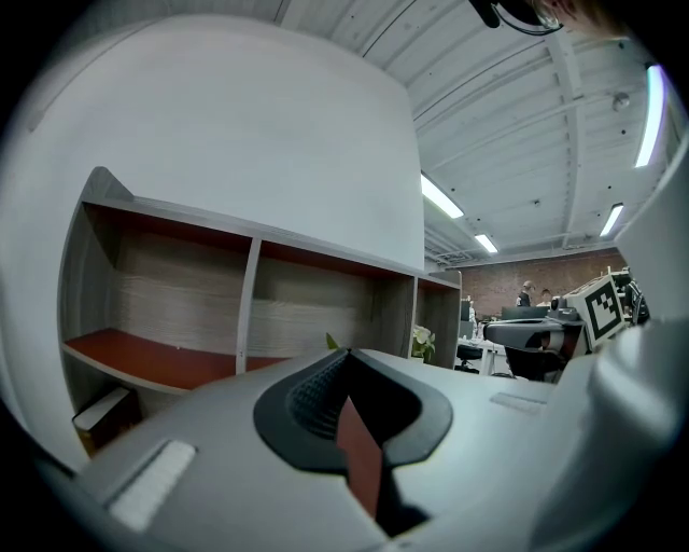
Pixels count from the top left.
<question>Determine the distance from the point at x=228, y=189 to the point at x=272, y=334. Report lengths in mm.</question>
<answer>about 321 mm</answer>
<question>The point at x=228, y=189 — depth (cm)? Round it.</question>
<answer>about 28 cm</answer>
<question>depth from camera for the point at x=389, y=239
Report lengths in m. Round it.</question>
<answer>about 0.50 m</answer>
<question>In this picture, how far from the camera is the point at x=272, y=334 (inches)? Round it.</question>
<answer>about 12 in</answer>
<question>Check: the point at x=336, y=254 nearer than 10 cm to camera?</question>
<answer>no</answer>
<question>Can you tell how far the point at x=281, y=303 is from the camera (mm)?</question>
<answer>about 317 mm</answer>
